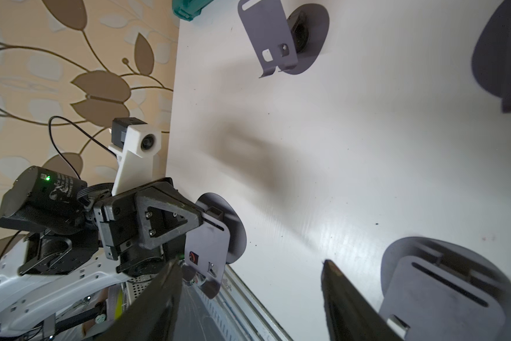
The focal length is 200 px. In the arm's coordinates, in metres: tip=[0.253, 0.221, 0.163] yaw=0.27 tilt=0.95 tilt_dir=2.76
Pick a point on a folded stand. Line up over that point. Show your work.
Folded stand: at (444, 288)
Where the gripper would land: (367, 221)
Offset right in the picture ≈ 0.056 m
Offset up in the picture ≈ -0.033 m
Picture right, in the arm's axes = (cos(yaw), sin(yaw)) = (cos(0.27), sin(0.27)) = (0.964, 0.267)
Picture up, in the arm's axes = (-sin(yaw), cos(yaw)) = (-0.267, 0.964)
Move = offset right × picture right + offset up × picture up = 0.056 × (0.964, 0.267) + (-0.033) × (-0.267, 0.964) = (0.063, -0.017) m
Goal = tip + move = (0.253, 0.221) + (0.063, -0.017) = (0.316, 0.204) m
Length of the move = √(0.063² + (-0.017)²) = 0.065 m
Lined up to begin with (within 0.02 m)? 0.065 ≥ 0.02, so no
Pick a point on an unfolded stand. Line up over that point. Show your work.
Unfolded stand: at (280, 35)
Where the gripper would land: (367, 221)
Offset right in the picture ≈ -0.064 m
Offset up in the picture ≈ 0.190 m
Picture right, in the arm's axes = (cos(yaw), sin(yaw)) = (cos(0.27), sin(0.27)) = (0.964, 0.267)
Picture up, in the arm's axes = (-sin(yaw), cos(yaw)) = (-0.267, 0.964)
Move = offset right × picture right + offset up × picture up = -0.064 × (0.964, 0.267) + 0.190 × (-0.267, 0.964) = (-0.112, 0.166) m
Goal = tip + move = (0.253, 0.221) + (-0.112, 0.166) = (0.141, 0.387) m
Length of the move = √((-0.112)² + 0.166²) = 0.200 m
Lined up to begin with (within 0.02 m)? 0.200 ≥ 0.02, so no
